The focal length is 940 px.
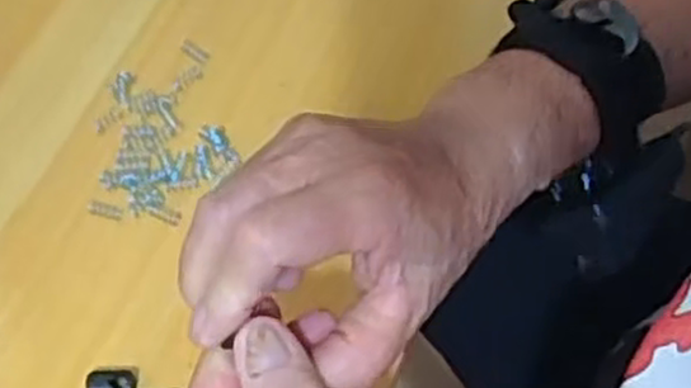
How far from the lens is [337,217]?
0.286 metres

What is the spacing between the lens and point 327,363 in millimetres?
305

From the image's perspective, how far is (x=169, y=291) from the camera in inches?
16.98

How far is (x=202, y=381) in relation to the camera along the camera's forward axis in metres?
0.298

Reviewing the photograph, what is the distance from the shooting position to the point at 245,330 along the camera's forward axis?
292 millimetres

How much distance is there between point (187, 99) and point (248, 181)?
20.3 cm

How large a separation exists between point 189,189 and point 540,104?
0.184m

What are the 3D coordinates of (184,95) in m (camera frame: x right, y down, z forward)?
(-0.085, -0.052, 0.489)

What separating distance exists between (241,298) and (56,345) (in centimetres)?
17.1

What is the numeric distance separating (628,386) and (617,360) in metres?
0.081

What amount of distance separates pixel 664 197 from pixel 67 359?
266 mm

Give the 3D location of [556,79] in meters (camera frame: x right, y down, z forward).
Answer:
(0.079, -0.044, 0.356)

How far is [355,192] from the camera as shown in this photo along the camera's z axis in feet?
0.951

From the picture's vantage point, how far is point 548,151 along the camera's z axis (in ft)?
1.149

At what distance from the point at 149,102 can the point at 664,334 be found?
10.98 inches

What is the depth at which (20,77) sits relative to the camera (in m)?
0.495

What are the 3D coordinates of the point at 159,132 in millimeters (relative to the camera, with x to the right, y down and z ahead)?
(-96, -32, 475)

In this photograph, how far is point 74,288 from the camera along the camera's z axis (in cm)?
43.5
